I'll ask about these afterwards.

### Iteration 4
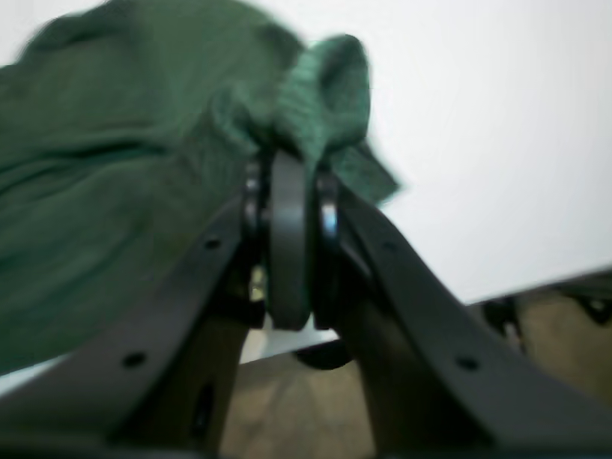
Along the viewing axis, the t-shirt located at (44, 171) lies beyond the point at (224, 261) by 164 millimeters.
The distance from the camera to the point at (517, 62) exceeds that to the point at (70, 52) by 66 millimeters.
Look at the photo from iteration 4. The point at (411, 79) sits 298 millimeters from the camera.

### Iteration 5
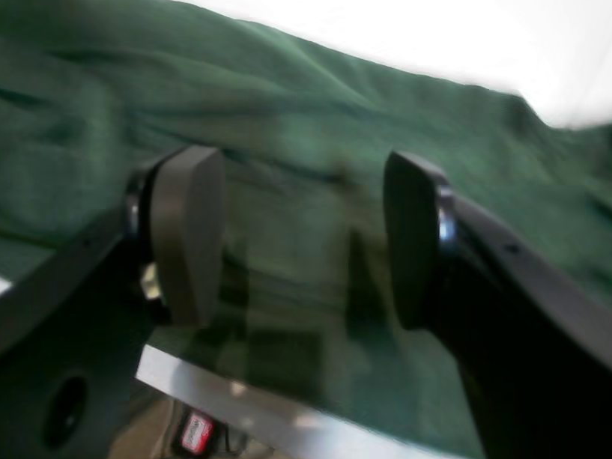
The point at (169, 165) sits 94 millimeters from the camera.
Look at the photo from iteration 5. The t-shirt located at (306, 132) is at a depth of 206 millimeters.
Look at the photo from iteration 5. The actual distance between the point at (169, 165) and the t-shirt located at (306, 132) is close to 121 millimeters.
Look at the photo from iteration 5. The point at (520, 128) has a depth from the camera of 199 millimeters.
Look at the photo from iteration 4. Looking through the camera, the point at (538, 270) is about 313 millimeters away.
